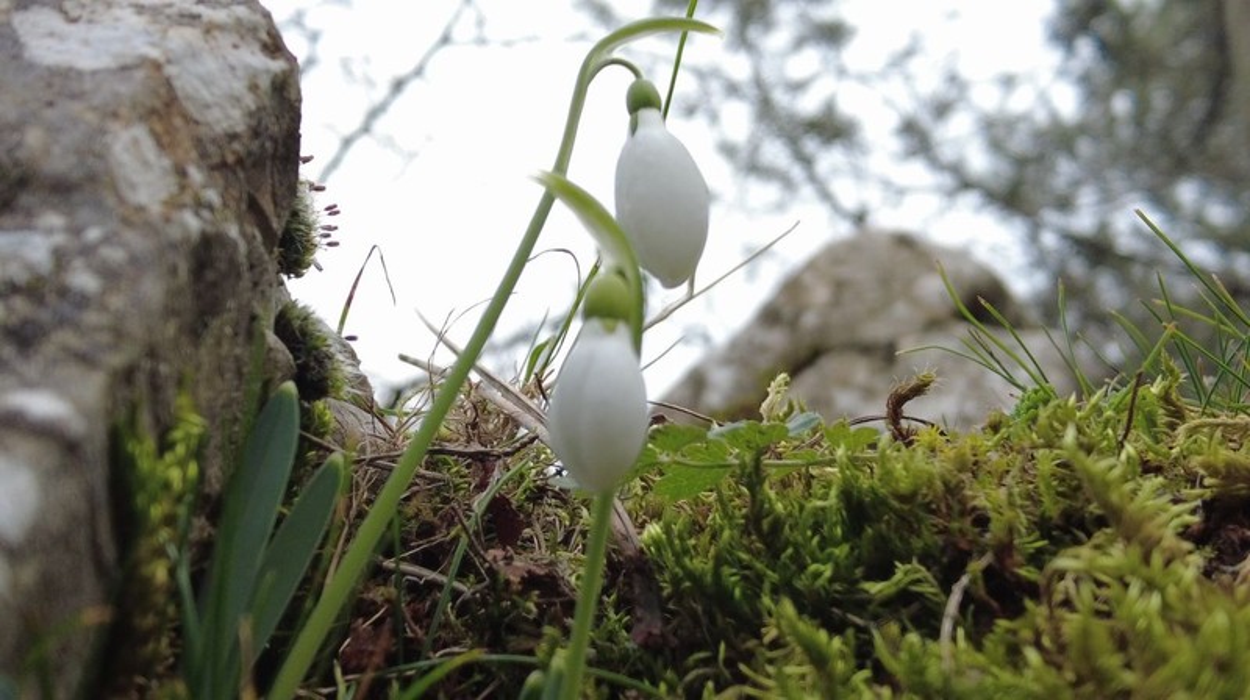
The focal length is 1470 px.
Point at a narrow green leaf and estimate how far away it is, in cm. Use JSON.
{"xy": [294, 550], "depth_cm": 21.0}
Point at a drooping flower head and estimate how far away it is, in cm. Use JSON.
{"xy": [600, 392], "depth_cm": 18.2}
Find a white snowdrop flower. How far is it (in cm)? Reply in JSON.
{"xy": [660, 194], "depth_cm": 20.6}
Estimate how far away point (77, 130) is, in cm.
20.5
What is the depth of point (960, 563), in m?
0.226
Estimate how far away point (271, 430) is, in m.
0.214
